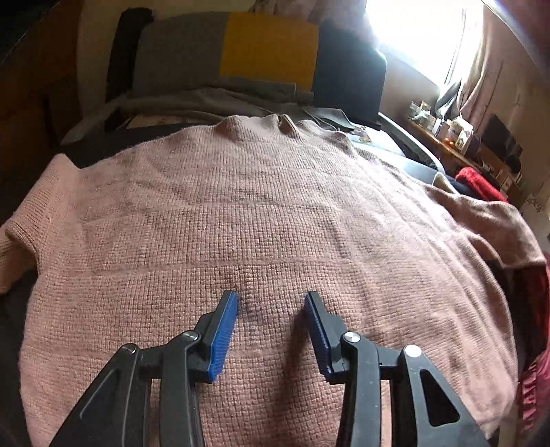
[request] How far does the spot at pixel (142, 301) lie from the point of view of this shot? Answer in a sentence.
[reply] The camera sees the spot at pixel (142, 301) at a depth of 108 millimetres.
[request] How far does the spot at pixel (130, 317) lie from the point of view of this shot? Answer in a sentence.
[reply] The camera sees the spot at pixel (130, 317) at a depth of 100 millimetres.
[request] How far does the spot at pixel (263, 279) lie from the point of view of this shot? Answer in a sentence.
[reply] The camera sees the spot at pixel (263, 279) at a depth of 133 millimetres.
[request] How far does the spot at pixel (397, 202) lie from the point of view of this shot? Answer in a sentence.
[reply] The camera sees the spot at pixel (397, 202) at a depth of 223 millimetres.
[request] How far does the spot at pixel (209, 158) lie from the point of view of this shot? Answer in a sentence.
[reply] The camera sees the spot at pixel (209, 158) at a depth of 208 millimetres.
